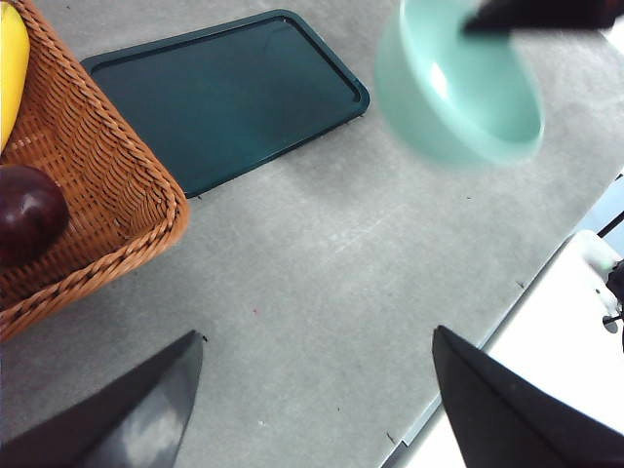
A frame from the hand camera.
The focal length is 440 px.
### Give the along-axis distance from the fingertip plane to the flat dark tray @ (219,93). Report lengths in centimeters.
35.3

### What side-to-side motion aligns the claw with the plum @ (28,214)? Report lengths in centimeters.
left: 17.3

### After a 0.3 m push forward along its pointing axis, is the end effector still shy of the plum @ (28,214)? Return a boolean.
false

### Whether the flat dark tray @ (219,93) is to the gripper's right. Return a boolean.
false

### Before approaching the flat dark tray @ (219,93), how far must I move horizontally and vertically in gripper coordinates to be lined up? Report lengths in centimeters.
left: 9.9 / up: 4.9

